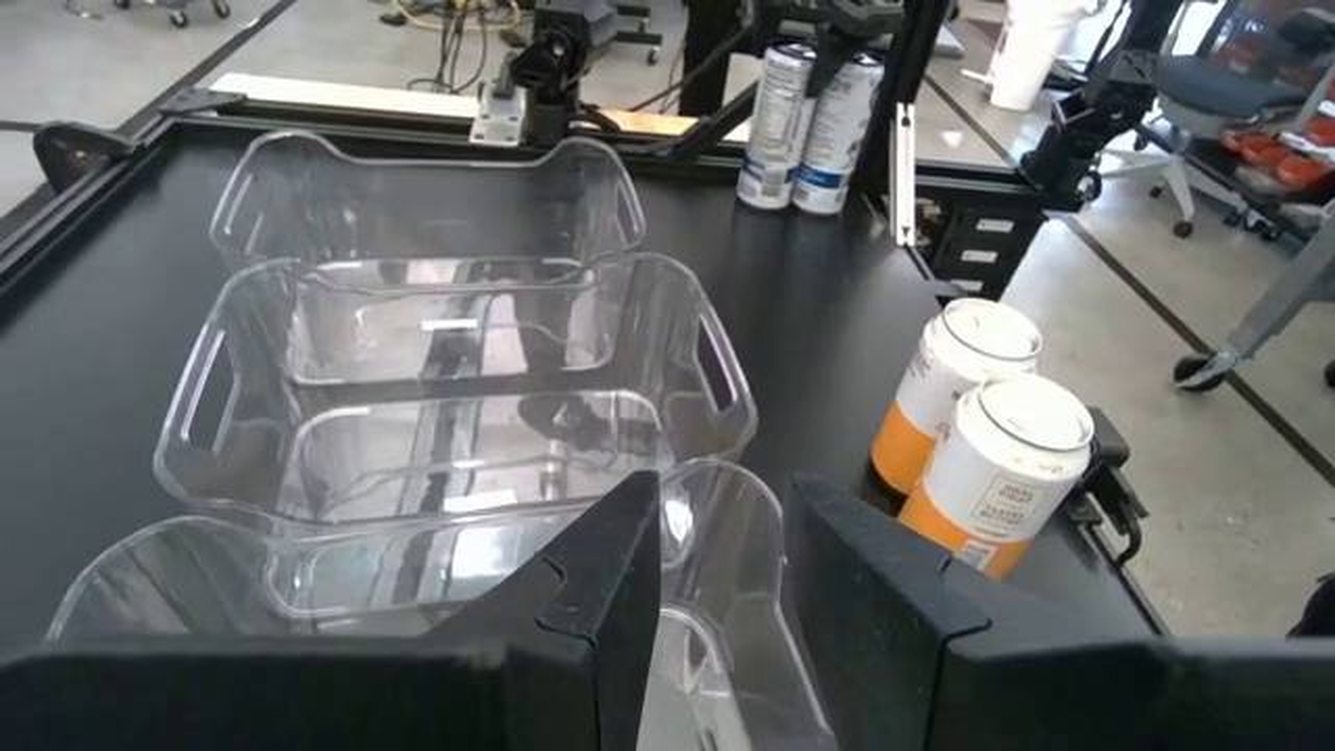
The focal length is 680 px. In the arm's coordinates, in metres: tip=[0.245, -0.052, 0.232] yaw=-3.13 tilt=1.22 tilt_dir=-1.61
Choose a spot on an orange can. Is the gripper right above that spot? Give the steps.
Orange can: pixel (981, 343)
Going straight down, the gripper lands: below the image
Error right in the image ≈ 0.171 m
Error up in the image ≈ 0.218 m
Image right, in the arm's axes = (cos(yaw), sin(yaw)) = (cos(-3.13), sin(-3.13)) = (-1.000, -0.012)
Image up, in the arm's axes = (-sin(yaw), cos(yaw)) = (0.012, -1.000)
Move = error right * image right + error up * image up = 0.171 * (-1.000, -0.012) + 0.218 * (0.012, -1.000) = (-0.168, -0.220) m
New position = tip + move = (0.245, -0.052) + (-0.168, -0.220) = (0.077, -0.272) m
Distance to move = sqrt((-0.168)^2 + (-0.220)^2) = 0.277 m
Lined up (within 0.02 m)? 0.277 >= 0.02, so no
